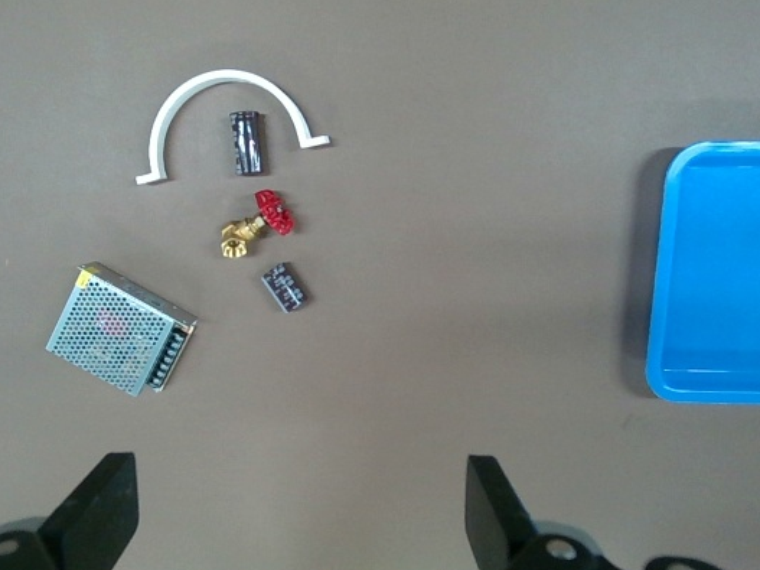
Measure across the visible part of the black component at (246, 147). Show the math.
Physical span ≈ 6.2 cm
Opposite edges: (245, 111), (247, 175)
Span in pixels = √((247 - 245)² + (175 - 111)²) = 64 px
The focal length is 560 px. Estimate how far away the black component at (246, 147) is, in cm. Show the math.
Depth = focal length · physical span / span in pixels = 560 · 6.2 / 64 = 54.2 cm
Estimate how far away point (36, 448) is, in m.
0.65
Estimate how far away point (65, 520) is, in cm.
11.6
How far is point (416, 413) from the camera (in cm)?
62.3
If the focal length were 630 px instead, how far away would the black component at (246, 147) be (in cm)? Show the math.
Depth = focal length · physical span / span in pixels = 630 · 6.2 / 64 = 61.0 cm
